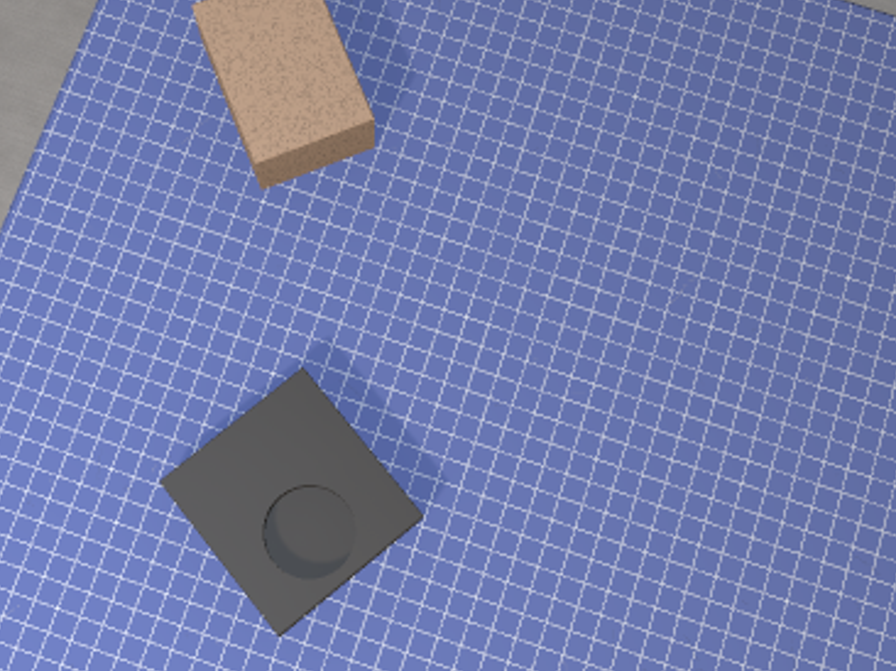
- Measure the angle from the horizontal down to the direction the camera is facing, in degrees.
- 78 deg
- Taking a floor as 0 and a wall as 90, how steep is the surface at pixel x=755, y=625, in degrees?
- 0 deg
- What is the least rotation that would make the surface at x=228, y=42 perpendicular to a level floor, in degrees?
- 90 deg
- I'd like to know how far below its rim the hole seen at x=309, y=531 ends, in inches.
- 0.4 inches
